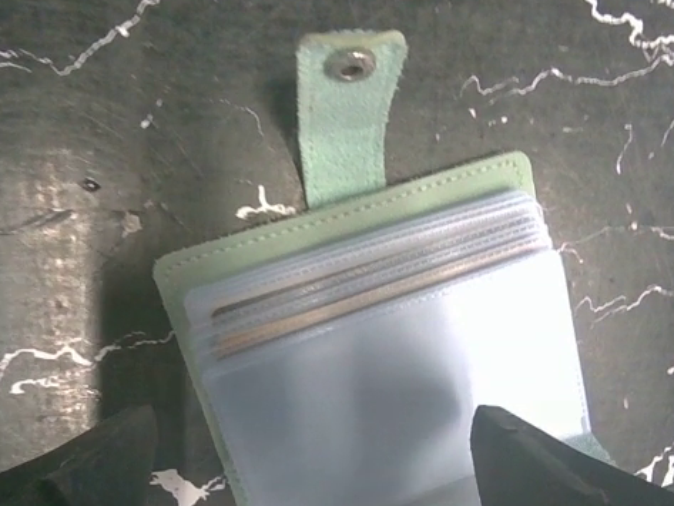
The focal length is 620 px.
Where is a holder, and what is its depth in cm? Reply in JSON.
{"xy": [371, 361], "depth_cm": 15.5}
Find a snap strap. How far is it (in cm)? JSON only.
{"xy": [351, 119], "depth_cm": 14.3}
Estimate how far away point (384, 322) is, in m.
0.154
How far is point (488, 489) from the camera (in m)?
0.135
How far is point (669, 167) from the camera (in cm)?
17.7
